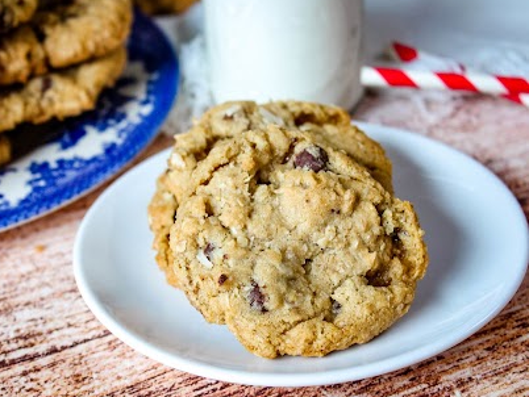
In this image, the depth of the cookie located at (294, 246) is roughly 0.339 meters.
The cookie located at (294, 246) measures 0.073 meters across.
